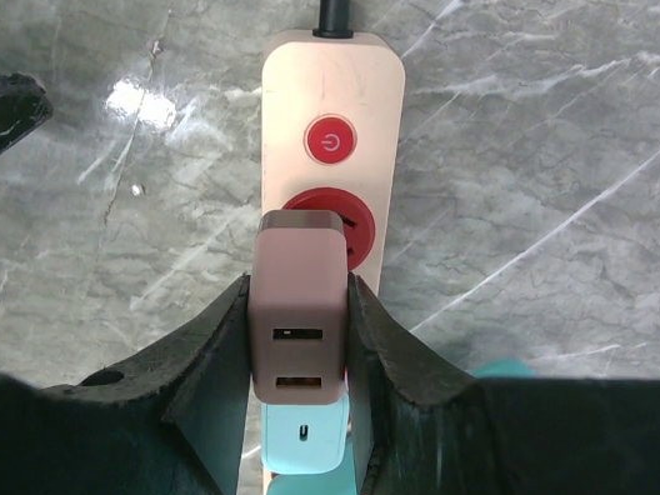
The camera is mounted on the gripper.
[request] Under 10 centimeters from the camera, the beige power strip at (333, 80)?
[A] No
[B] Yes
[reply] A
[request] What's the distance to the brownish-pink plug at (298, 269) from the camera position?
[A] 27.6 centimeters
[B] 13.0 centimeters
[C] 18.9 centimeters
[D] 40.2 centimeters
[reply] B
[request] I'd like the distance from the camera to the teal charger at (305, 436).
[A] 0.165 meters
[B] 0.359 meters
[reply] A
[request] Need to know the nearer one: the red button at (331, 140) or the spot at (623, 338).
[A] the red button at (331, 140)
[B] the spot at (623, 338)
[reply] A
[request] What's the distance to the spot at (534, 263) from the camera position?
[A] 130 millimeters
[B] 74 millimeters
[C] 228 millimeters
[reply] C
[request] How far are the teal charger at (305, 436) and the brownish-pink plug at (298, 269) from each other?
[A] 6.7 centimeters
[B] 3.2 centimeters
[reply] A
